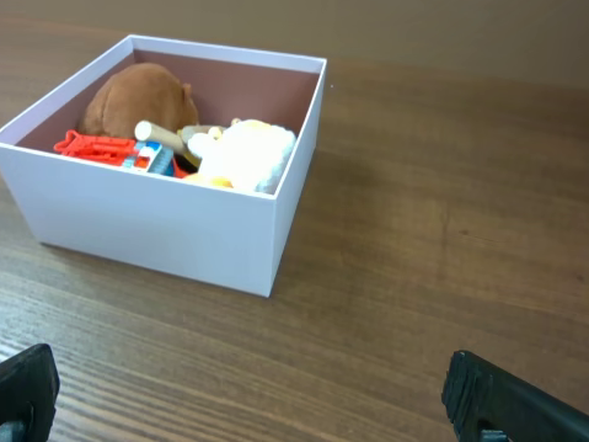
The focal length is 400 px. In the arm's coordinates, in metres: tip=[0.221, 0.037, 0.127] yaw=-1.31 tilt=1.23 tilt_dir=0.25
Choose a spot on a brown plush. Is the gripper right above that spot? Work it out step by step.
Brown plush: pixel (143, 95)
Going straight down, the gripper lands: below the picture
Gap right in the picture ≈ -0.095 m
Gap up in the picture ≈ 0.256 m
Picture right, in the arm's axes = (cos(yaw), sin(yaw)) = (cos(-1.31), sin(-1.31)) = (0.258, -0.966)
Picture up, in the arm's axes = (-sin(yaw), cos(yaw)) = (0.966, 0.258)
Move = gap right · picture right + gap up · picture up = -0.095 · (0.258, -0.966) + 0.256 · (0.966, 0.258) = (0.223, 0.158) m
New position = tip + move = (0.221, 0.037) + (0.223, 0.158) = (0.444, 0.195) m
Length of the move = √(0.223² + 0.158²) = 0.273 m
Lined up (within 0.02 m)? 0.273 ≥ 0.02, so no
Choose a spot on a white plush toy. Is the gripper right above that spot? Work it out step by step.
White plush toy: pixel (244, 158)
Going straight down, the gripper lands: below the picture
Gap right in the picture ≈ -0.010 m
Gap up in the picture ≈ 0.190 m
Picture right, in the arm's axes = (cos(yaw), sin(yaw)) = (cos(-1.31), sin(-1.31)) = (0.258, -0.966)
Picture up, in the arm's axes = (-sin(yaw), cos(yaw)) = (0.966, 0.258)
Move = gap right · picture right + gap up · picture up = -0.010 · (0.258, -0.966) + 0.190 · (0.966, 0.258) = (0.181, 0.059) m
New position = tip + move = (0.221, 0.037) + (0.181, 0.059) = (0.402, 0.096) m
Length of the move = √(0.181² + 0.059²) = 0.190 m
Lined up (within 0.02 m)? 0.190 ≥ 0.02, so no
